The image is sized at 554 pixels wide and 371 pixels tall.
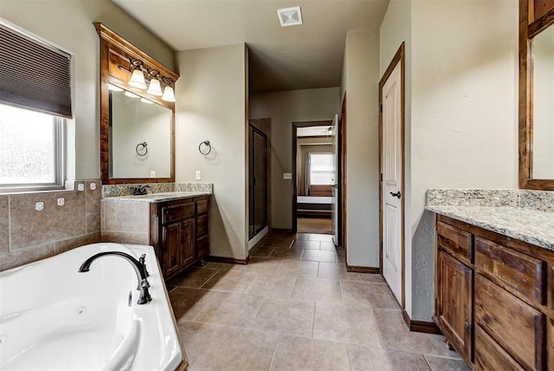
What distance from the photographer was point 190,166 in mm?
3086

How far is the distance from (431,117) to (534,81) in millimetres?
564

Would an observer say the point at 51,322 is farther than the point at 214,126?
No

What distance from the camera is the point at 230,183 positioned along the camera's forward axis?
2979mm

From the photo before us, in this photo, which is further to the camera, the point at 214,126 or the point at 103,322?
the point at 214,126

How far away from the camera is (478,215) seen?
122cm

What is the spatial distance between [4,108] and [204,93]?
185 cm

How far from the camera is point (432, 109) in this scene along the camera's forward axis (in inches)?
63.5

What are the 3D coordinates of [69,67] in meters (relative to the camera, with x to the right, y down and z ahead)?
(-1.67, -0.95, 1.90)

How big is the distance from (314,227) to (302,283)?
9.15 ft

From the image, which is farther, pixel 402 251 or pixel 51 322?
pixel 402 251

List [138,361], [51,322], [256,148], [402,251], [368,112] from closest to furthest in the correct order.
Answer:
[138,361] < [51,322] < [402,251] < [368,112] < [256,148]

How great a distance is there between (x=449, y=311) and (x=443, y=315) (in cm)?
10

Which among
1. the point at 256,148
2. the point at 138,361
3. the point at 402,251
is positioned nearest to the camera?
the point at 138,361

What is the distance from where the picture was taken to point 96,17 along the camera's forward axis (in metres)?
2.11

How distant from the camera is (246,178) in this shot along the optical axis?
3020mm

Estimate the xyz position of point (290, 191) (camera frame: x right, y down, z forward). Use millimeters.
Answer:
(270, 113, 4762)

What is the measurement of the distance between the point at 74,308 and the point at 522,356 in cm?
231

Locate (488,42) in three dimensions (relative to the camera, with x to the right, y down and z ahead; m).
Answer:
(1.38, -0.93, 1.54)

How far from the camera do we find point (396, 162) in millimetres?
2035

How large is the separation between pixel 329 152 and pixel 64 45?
7.19 meters

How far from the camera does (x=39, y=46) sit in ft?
5.56

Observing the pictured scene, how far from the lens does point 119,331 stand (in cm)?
135
